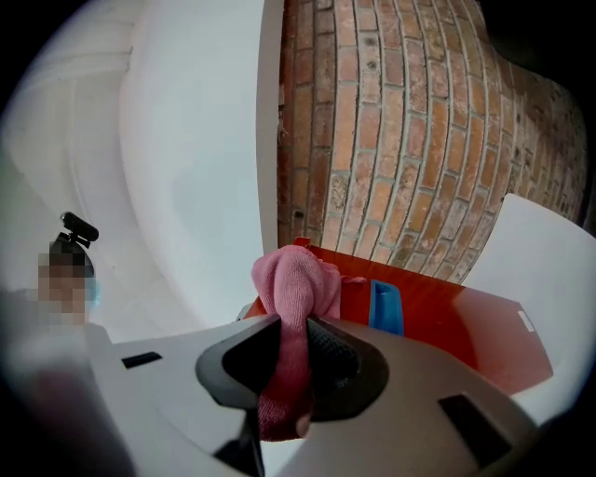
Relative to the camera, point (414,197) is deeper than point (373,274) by 11.8 cm.
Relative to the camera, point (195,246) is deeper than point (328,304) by 49.0 cm.
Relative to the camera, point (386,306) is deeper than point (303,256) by 2.9 cm.
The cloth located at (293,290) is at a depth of 10.0 cm.
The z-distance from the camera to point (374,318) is 12.2 cm.
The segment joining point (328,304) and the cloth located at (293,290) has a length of 3.5 cm.
